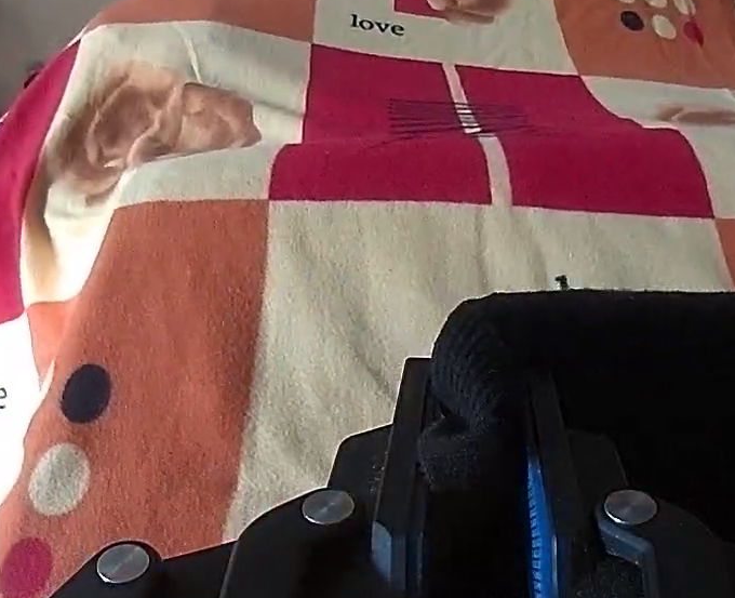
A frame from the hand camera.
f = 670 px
Given the spot at (301, 74) and the spot at (112, 214), return the one closer to the camera.
the spot at (112, 214)

Is the spot at (686, 155) further away from the camera than the spot at (408, 80)? Reply YES or NO.
NO

What is the distance between the camera and the spot at (568, 483)? Write numbers in words.
eight centimetres

If I'm looking through this camera, how far away is the spot at (231, 60)? Write numbers in words.
fifty-eight centimetres

If I'm looking through this camera, how far away is the spot at (431, 1)? Write numbers in words.
sixty-eight centimetres

Distance between the spot at (431, 1) and the spot at (301, 74) please
Write numbers in words.
twenty-one centimetres

What is the Euclidean distance between the spot at (231, 60) and the spot at (568, 483)? Write numbers in words.
fifty-seven centimetres

